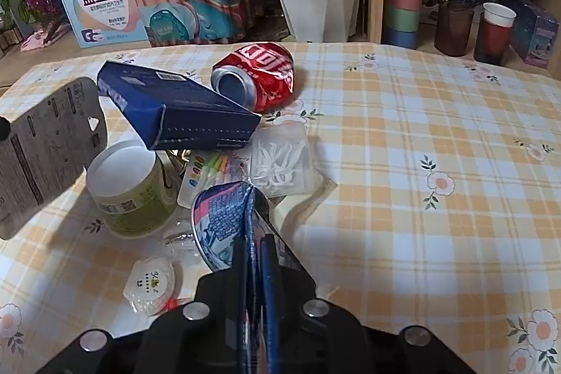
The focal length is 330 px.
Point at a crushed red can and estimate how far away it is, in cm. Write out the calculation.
Pixel: (255, 77)
Opposite edges: (211, 77), (294, 77)
Span in the image = 294 - 211 = 83 px
Physical span: about 10.0 cm
Depth = focal length * physical span / span in the image = 330 * 10.0 / 83 = 39.8 cm
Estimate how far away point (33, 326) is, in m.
0.22
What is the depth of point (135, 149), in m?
0.29
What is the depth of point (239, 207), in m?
0.13
